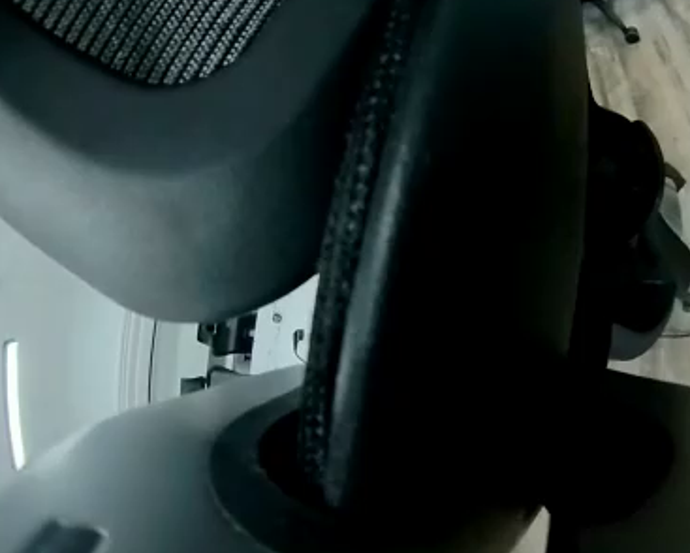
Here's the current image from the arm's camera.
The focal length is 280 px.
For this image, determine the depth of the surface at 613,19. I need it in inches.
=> Roughly 18.8 in.
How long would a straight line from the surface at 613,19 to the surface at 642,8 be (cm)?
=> Roughly 20.9 cm.
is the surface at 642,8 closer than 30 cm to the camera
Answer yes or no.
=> No.
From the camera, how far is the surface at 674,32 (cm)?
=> Roughly 32.1 cm.
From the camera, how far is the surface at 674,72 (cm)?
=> Roughly 37.4 cm.
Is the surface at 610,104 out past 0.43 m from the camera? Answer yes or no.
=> Yes.
